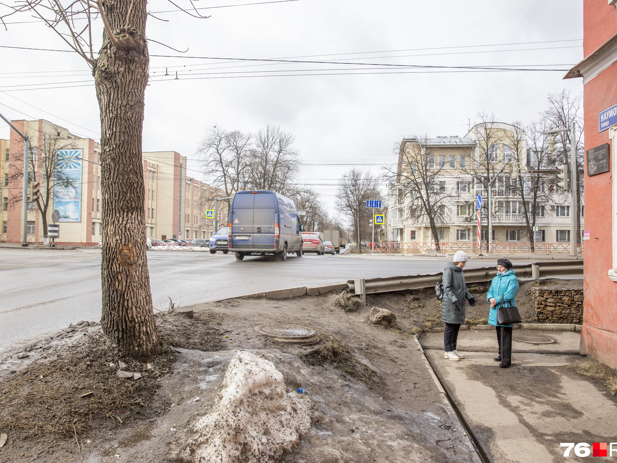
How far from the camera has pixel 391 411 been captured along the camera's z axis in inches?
154

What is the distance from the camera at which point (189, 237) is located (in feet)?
244

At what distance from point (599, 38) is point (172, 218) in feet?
214

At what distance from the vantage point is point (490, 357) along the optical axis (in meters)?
7.12

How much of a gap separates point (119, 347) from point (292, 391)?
1.53 meters

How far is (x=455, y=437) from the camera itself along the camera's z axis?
12.2 ft

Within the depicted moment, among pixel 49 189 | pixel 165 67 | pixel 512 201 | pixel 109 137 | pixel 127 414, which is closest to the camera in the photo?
pixel 127 414

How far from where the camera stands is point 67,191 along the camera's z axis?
154 feet

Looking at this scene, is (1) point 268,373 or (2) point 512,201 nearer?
(1) point 268,373

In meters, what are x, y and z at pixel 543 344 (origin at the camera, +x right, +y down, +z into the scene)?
(4.52, 2.17, 7.97)

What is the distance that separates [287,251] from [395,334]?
1268cm

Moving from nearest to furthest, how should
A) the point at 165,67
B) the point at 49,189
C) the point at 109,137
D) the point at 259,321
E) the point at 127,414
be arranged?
the point at 127,414 → the point at 109,137 → the point at 259,321 → the point at 165,67 → the point at 49,189

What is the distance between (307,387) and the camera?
358cm

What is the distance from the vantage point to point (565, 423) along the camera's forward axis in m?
4.40

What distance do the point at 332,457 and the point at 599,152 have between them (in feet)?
21.0

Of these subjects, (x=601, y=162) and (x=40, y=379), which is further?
(x=601, y=162)

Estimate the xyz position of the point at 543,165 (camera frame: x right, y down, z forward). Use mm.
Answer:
(23600, -6659, 41628)

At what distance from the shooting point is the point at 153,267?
13750 millimetres

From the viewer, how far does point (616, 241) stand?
20.1 feet

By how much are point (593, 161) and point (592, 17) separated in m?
2.36

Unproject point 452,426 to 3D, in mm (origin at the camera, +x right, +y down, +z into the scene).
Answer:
(1388, 1882, 3977)

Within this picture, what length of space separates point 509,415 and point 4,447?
471 centimetres

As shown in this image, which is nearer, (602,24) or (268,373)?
(268,373)
